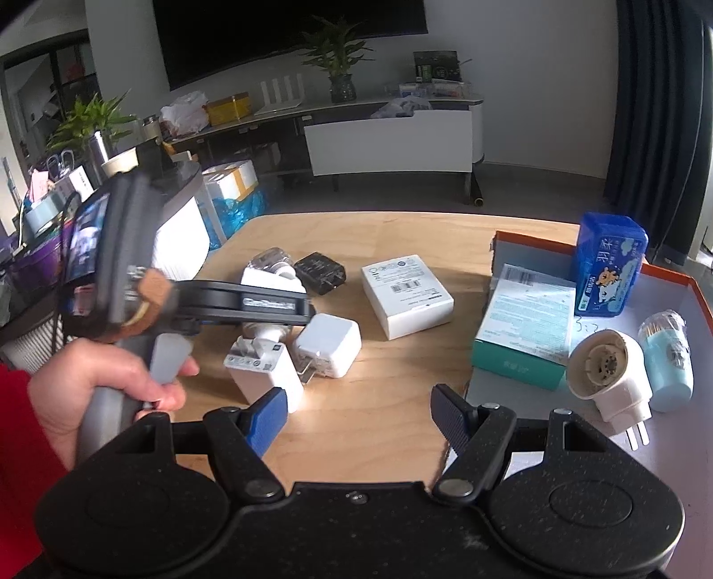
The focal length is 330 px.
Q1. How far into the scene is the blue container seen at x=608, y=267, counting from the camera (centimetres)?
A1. 21.1 centimetres

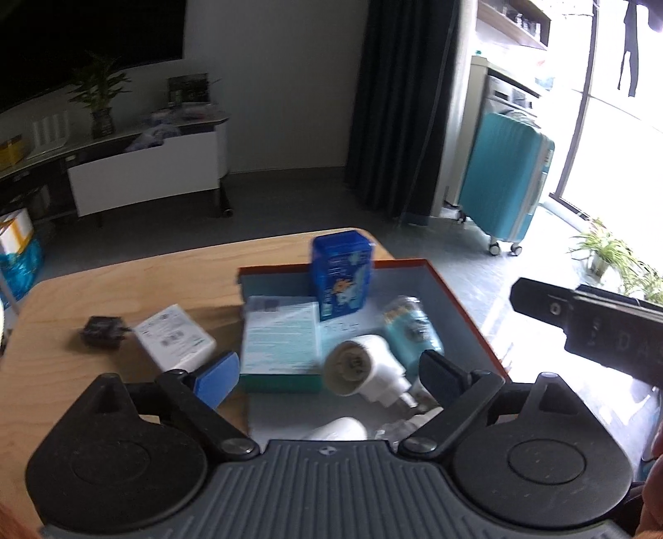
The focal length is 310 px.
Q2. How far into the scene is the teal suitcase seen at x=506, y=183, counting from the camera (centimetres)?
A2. 109.2 centimetres

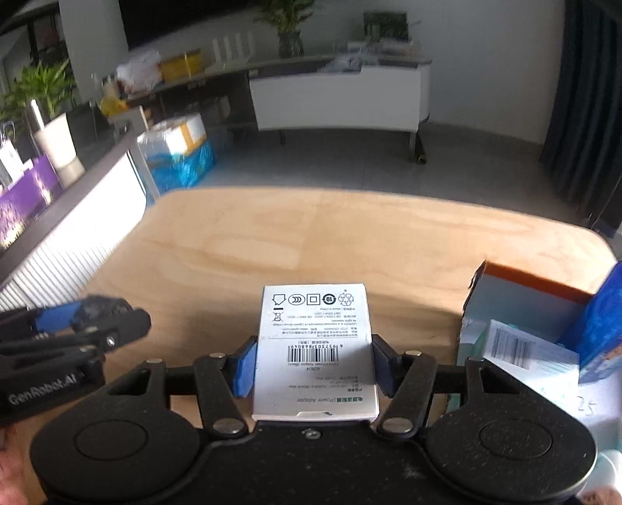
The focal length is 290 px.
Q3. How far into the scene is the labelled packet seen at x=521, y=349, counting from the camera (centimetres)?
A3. 12.2 centimetres

